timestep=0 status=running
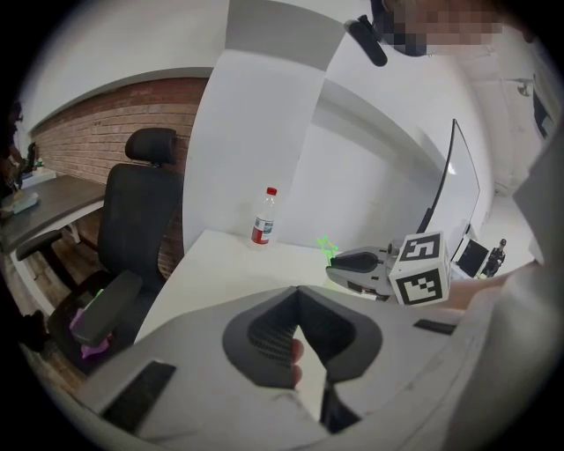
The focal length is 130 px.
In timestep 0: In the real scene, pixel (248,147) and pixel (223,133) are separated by 9.9 cm, point to point.
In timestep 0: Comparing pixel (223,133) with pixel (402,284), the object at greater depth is pixel (223,133).
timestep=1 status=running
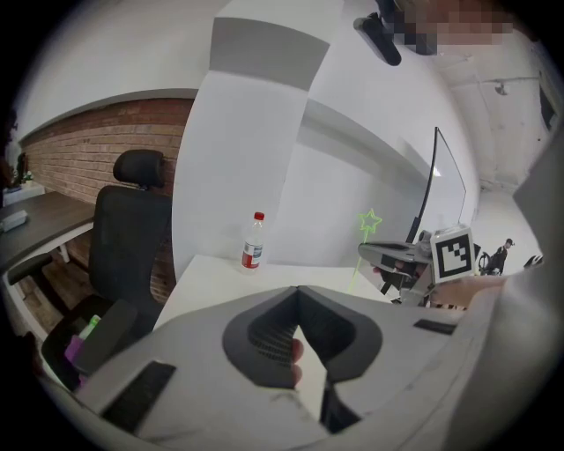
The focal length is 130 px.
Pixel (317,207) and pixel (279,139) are 39.8 cm apart.
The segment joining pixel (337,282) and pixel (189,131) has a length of 81.9 cm.
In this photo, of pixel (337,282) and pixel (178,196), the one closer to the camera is pixel (178,196).
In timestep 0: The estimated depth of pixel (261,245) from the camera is 44.9 cm.
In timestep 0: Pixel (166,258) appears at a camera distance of 73.6 cm.
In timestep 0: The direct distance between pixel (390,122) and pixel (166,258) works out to 155.1 cm.
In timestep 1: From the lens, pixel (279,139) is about 41.1 cm away.
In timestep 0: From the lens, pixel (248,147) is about 40.1 cm away.
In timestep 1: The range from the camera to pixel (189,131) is 33.9 cm.
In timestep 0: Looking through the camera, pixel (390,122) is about 43.5 cm away.
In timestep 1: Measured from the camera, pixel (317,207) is 69.7 cm away.
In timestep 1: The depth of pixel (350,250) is 84.1 cm.
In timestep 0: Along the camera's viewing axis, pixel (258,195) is 47.1 cm out.
